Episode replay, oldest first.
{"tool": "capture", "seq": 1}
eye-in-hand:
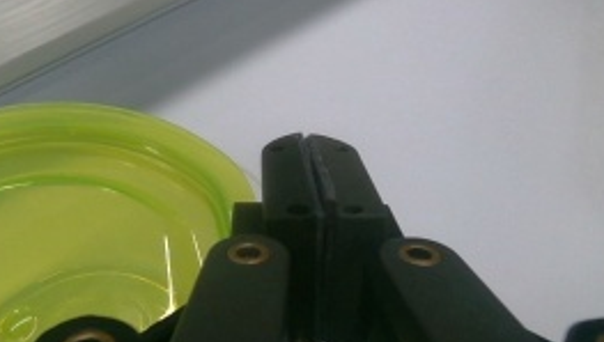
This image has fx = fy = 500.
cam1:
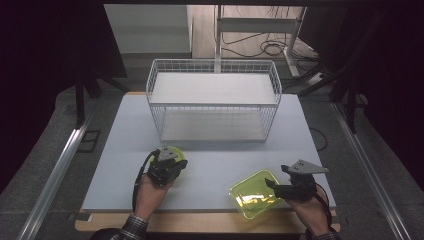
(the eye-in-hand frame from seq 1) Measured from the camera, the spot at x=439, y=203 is 19.1 cm away.
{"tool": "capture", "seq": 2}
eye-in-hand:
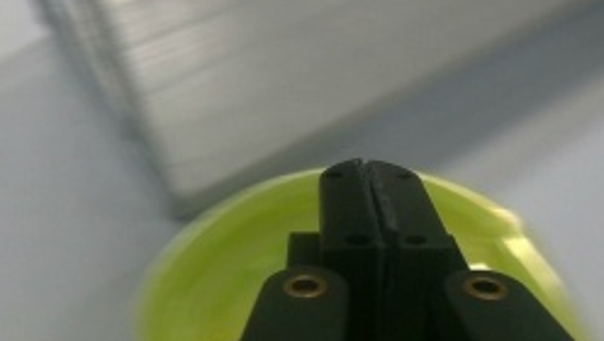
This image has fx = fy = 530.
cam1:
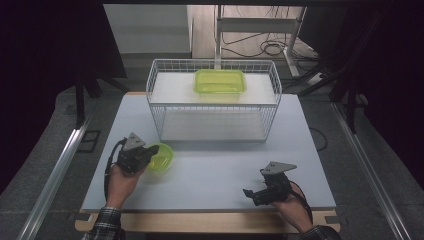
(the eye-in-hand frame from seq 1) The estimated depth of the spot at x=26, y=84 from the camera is 19.3 cm.
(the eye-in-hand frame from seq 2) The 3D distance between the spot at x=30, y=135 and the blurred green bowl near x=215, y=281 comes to 15.4 cm.
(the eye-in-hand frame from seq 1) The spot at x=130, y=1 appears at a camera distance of 20.3 cm.
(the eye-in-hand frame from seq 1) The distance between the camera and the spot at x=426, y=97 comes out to 21.7 cm.
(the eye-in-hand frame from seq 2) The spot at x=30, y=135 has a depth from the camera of 25.3 cm.
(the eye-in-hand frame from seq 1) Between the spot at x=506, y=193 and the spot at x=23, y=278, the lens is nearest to the spot at x=23, y=278.
